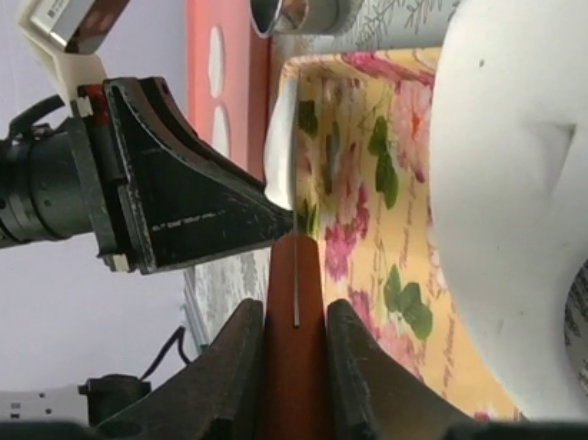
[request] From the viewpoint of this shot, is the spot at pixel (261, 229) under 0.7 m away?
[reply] yes
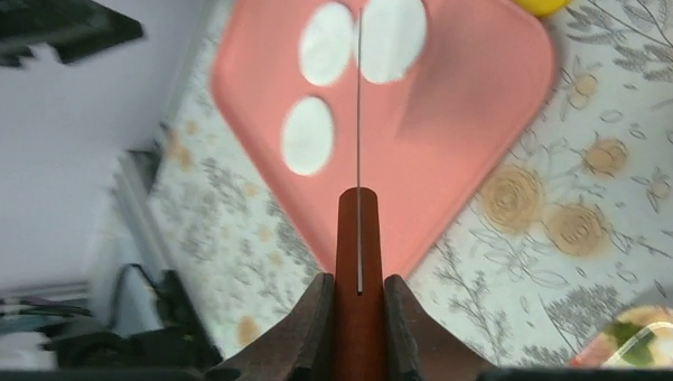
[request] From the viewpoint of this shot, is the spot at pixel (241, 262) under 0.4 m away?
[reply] no
